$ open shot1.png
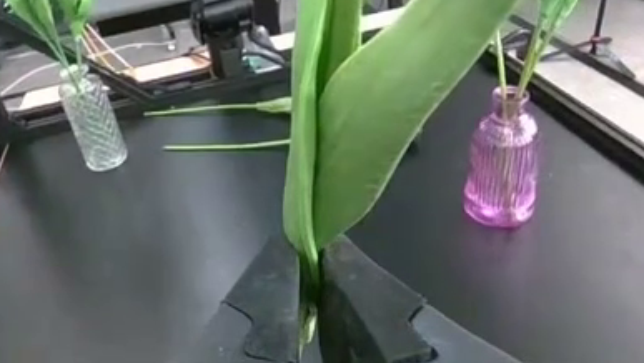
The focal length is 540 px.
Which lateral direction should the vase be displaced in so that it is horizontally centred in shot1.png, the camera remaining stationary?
Left

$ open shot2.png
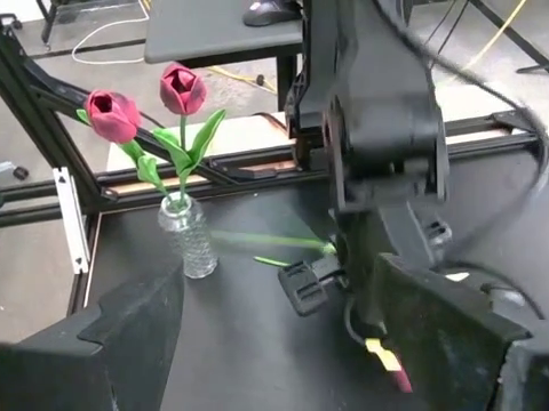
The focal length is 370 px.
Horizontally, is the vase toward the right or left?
Left

